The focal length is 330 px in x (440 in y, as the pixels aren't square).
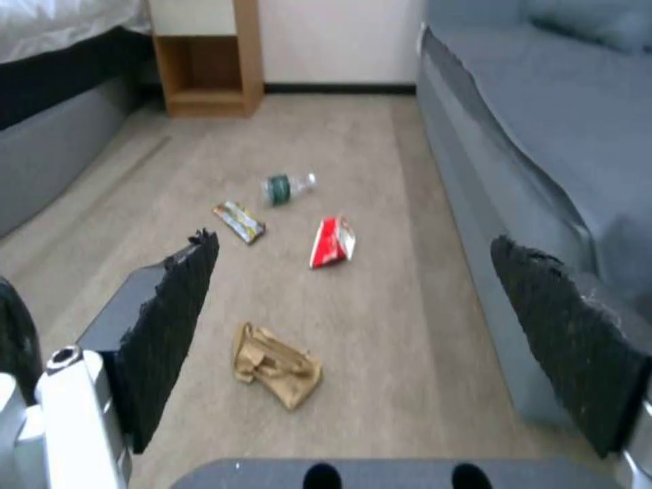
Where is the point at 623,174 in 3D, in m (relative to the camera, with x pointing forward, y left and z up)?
(0.397, -0.357, 0.063)

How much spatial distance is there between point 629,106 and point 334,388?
0.622m

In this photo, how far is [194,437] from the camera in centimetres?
51.8

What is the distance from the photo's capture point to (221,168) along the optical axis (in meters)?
1.186

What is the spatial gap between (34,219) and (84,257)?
278 millimetres

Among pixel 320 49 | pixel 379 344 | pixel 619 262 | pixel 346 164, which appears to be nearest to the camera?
pixel 619 262

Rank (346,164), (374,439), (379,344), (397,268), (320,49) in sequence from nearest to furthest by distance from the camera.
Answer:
(374,439)
(379,344)
(397,268)
(346,164)
(320,49)

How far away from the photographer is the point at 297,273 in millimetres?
789

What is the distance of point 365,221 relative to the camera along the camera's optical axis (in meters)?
0.937

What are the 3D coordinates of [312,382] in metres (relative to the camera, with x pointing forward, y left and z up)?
(0.563, 0.026, -0.177)

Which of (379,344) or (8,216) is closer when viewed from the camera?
(379,344)

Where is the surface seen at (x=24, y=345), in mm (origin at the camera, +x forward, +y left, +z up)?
(345, 319, -80)

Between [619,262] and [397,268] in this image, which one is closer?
[619,262]

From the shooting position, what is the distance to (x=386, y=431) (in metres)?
0.522

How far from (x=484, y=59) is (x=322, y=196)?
514 millimetres

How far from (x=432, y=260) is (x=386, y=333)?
0.234 metres

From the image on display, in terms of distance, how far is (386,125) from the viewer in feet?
4.792

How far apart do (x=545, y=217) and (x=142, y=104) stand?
73.24 inches

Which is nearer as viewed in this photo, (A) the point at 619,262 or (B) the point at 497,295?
(A) the point at 619,262

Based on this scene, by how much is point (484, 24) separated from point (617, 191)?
1.144 meters

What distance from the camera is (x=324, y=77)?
5.774 feet

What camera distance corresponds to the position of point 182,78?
1.662 metres

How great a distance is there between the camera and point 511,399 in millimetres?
551
